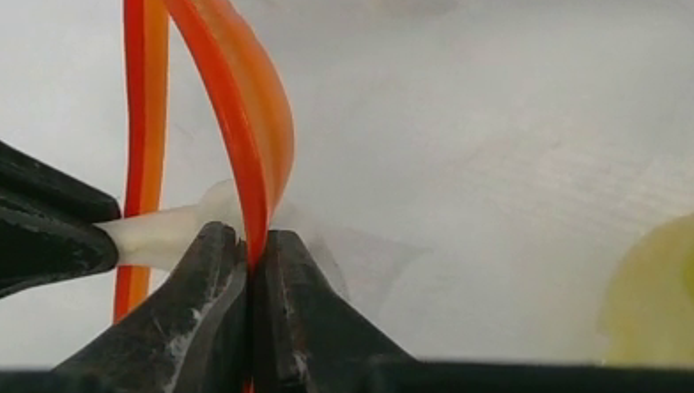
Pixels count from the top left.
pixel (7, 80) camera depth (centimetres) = 58
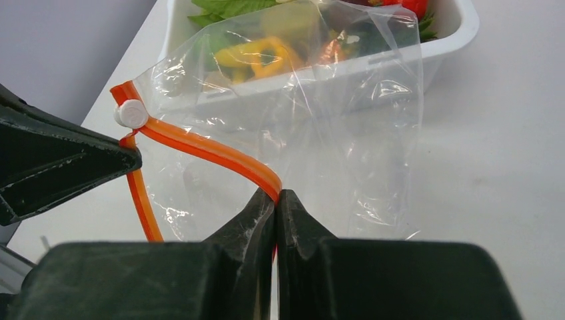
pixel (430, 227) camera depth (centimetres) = 38
